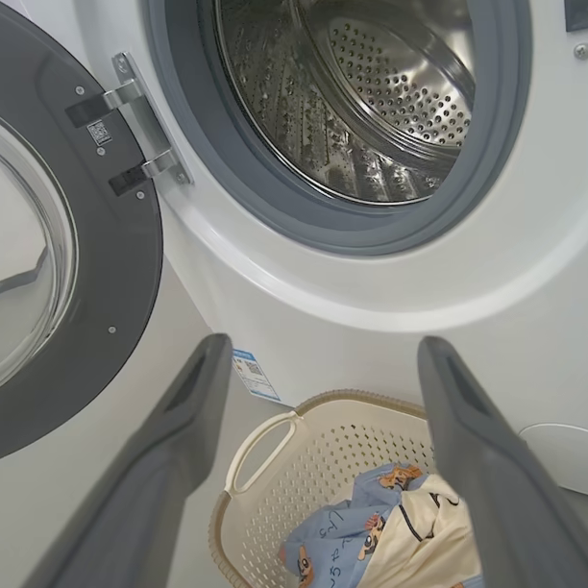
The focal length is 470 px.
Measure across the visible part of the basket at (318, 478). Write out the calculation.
Actual size ≈ 23.8 cm
Edge pixels: (230, 580), (388, 399)
Size in pixels = √((388 − 230)² + (580 − 399)²) = 240 px
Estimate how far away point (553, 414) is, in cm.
43.0
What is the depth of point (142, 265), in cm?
52.8
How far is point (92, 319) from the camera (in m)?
0.51
